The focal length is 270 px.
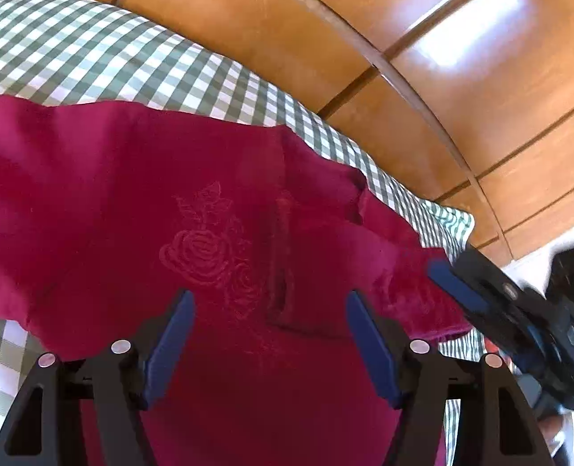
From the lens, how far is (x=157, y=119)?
191mm

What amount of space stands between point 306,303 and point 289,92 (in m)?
0.35

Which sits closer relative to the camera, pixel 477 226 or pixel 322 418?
pixel 322 418

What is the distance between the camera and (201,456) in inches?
4.30

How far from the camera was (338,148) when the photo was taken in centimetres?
37.5

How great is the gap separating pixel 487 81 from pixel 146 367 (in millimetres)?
584

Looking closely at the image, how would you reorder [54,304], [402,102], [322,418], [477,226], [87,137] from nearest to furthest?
[54,304] < [87,137] < [322,418] < [402,102] < [477,226]

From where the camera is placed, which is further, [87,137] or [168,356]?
[87,137]

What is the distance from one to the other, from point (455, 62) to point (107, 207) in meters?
0.51

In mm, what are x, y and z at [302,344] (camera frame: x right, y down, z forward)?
(12, 81, 190)

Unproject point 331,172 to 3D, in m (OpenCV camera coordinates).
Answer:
(0.052, -0.070, 0.314)

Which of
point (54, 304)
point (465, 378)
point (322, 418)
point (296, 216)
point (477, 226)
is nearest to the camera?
point (465, 378)

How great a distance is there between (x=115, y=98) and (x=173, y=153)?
77 millimetres

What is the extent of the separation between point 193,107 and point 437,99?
414 millimetres

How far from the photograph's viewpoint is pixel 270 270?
200 mm

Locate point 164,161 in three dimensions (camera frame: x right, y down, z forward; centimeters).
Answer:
(-8.8, -5.1, 18.1)

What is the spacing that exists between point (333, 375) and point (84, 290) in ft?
0.59

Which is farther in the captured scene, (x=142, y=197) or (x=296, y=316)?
(x=296, y=316)

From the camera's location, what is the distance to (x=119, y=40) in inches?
7.64

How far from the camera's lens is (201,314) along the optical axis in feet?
0.51

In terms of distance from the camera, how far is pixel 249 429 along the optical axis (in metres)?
0.14

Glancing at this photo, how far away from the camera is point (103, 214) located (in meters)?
0.14

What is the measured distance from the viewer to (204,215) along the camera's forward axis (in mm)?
185
